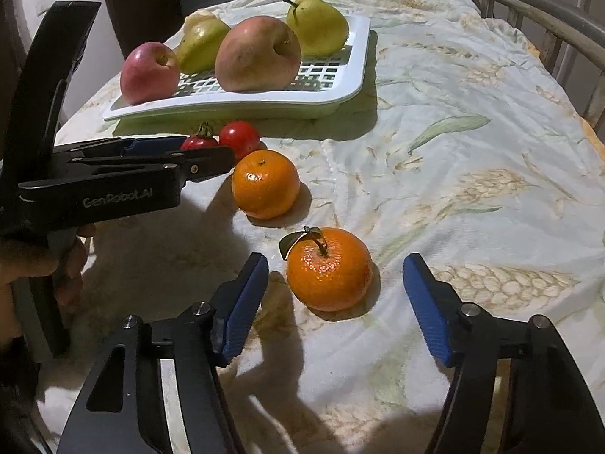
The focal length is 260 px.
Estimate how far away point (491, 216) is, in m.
0.131
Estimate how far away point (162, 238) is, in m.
0.143
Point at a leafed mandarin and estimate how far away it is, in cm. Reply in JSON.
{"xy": [329, 269], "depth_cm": 10.2}
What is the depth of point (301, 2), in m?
0.224
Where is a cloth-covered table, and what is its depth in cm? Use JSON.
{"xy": [483, 144], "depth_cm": 17.6}
